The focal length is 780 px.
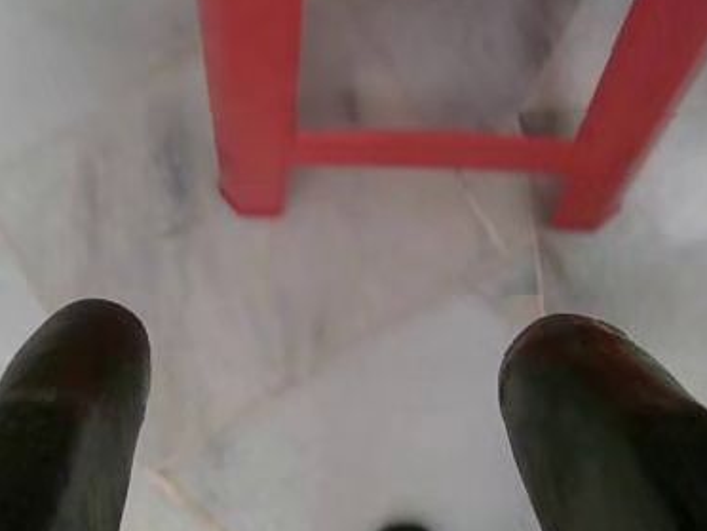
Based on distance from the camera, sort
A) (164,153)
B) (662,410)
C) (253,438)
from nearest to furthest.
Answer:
(662,410), (253,438), (164,153)

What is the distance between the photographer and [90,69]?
715 millimetres

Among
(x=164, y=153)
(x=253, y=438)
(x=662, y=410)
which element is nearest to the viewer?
(x=662, y=410)

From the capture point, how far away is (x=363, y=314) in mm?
649

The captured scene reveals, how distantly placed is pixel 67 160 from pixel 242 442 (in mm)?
301

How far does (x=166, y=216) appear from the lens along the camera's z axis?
26.38 inches

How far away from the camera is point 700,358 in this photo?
0.66 meters

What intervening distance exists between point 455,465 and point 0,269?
0.42 meters

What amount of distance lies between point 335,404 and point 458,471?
113mm

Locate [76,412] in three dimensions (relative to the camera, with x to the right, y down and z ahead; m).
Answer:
(-0.027, 0.014, 0.072)

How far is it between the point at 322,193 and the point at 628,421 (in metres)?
0.60

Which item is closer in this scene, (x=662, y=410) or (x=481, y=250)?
(x=662, y=410)

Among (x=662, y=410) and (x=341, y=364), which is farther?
(x=341, y=364)

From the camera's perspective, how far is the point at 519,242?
0.67 m

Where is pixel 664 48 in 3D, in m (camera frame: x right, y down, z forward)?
(0.167, -0.116, 0.441)

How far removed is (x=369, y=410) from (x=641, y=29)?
0.34 metres

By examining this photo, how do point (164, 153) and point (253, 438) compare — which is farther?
point (164, 153)

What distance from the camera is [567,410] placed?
0.09m

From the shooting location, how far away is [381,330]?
2.120 ft

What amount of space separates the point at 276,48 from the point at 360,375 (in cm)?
29.3

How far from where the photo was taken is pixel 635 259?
26.57 inches

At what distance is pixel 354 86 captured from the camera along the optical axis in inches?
27.84

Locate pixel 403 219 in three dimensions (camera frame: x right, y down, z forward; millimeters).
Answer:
(42, -39, 672)
